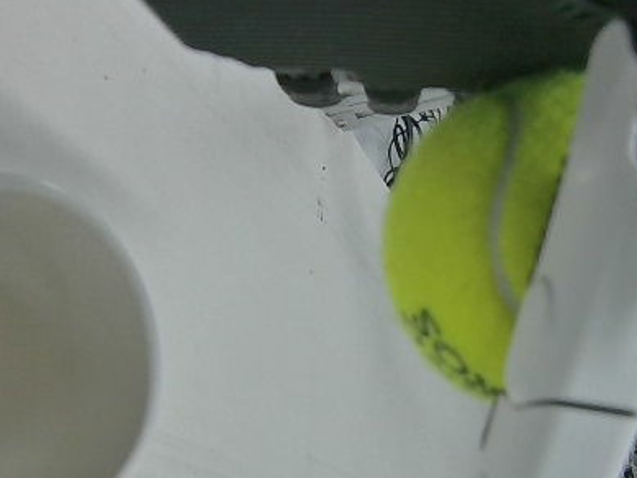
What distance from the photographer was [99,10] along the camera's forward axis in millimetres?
416

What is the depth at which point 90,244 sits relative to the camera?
0.239 meters

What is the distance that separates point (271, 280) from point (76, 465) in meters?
0.310

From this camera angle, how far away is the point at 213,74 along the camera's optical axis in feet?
1.705

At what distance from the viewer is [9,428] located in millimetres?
266

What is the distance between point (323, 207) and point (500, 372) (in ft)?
1.812

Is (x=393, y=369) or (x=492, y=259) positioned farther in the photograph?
(x=393, y=369)

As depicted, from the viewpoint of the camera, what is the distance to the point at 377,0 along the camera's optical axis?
0.096 m

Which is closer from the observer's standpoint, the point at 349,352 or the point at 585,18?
the point at 585,18

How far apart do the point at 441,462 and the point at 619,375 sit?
2.676 ft

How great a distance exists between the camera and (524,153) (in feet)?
0.330

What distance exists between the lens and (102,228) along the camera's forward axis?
0.774 feet

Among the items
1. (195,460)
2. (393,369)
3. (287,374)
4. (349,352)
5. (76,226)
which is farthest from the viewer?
(393,369)

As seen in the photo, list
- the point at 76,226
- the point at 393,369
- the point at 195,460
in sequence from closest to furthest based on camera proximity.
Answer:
the point at 76,226 → the point at 195,460 → the point at 393,369

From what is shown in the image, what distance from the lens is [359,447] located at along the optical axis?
637 mm

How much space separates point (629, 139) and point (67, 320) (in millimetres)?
217

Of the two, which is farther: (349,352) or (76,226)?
(349,352)

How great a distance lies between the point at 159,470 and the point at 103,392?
0.504 ft

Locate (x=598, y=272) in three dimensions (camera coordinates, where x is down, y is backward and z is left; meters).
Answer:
(0.004, -0.086, -0.033)

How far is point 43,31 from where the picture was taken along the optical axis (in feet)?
1.224

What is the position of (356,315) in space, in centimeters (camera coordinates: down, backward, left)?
(7.0, -68.9, -3.4)

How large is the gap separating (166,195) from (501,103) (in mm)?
356

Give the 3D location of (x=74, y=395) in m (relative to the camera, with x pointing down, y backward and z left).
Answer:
(0.052, -0.258, 0.080)
